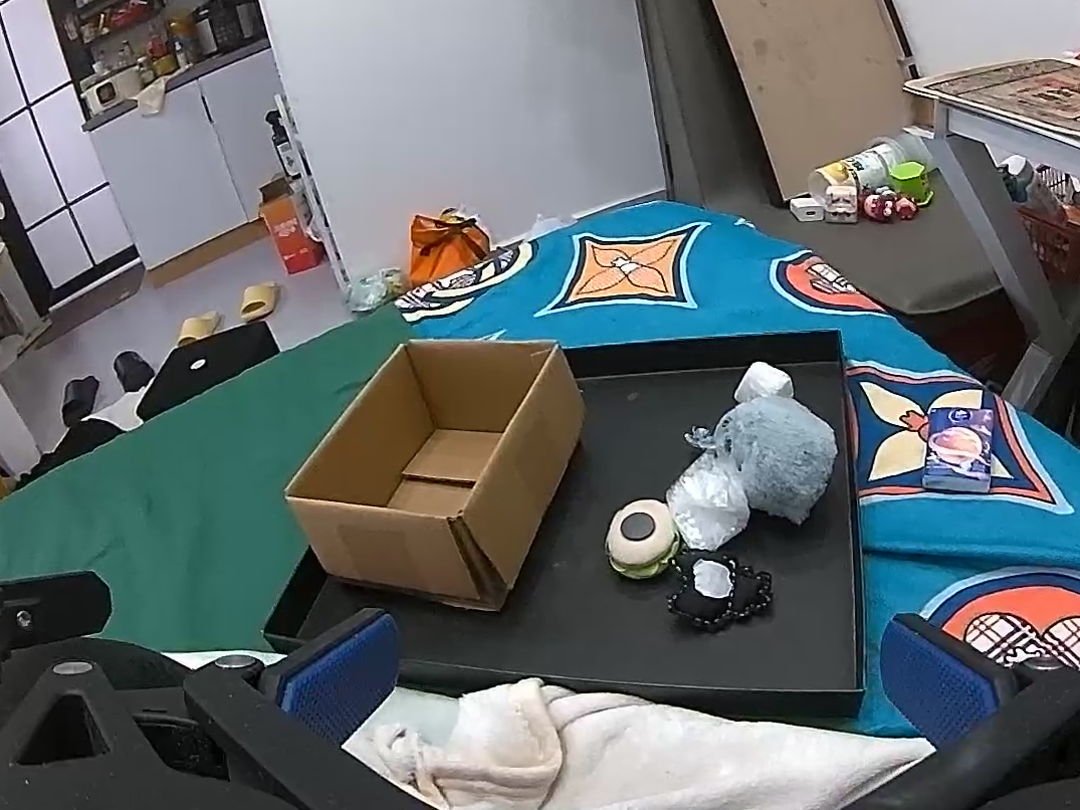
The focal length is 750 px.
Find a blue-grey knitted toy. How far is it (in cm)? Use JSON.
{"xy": [781, 446], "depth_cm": 48.9}
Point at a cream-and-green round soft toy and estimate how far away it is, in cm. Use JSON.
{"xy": [642, 542], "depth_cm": 50.4}
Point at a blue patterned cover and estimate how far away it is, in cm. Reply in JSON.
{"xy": [1066, 564], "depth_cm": 43.7}
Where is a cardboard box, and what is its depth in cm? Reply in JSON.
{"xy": [429, 486], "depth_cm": 61.2}
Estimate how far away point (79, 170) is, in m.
2.506
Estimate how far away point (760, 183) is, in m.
1.054
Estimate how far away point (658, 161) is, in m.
2.030
